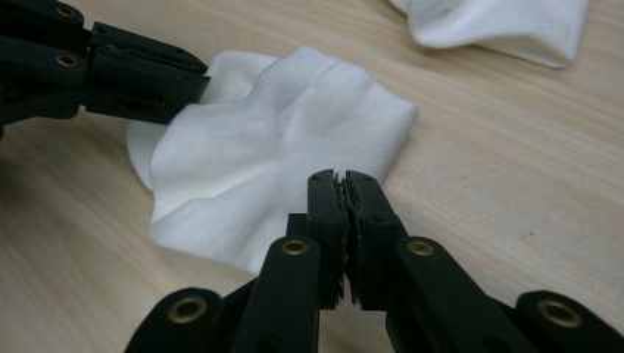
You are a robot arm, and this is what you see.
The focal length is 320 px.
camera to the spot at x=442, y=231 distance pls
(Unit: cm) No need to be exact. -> Around 11 centimetres.
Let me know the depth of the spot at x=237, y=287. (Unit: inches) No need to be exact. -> Estimated at 4 inches.
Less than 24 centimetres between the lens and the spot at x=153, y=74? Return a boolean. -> True
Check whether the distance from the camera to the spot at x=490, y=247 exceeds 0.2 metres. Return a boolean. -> False
